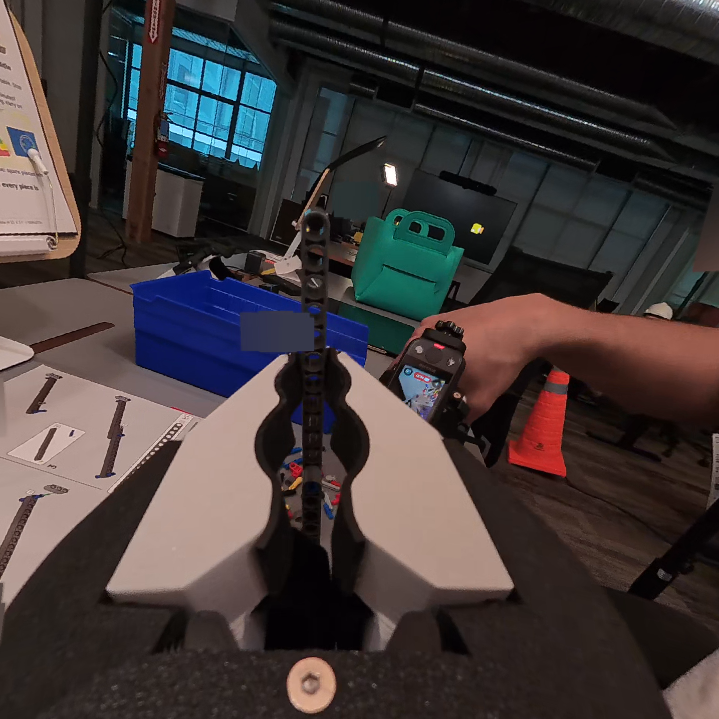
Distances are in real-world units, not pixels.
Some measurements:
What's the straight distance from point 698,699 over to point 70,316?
78.1 cm

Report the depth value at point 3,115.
36.8 cm

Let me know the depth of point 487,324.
36.2 cm

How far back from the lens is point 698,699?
28.4 cm

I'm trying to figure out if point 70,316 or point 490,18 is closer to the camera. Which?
Point 70,316

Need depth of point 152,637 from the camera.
5.0 cm

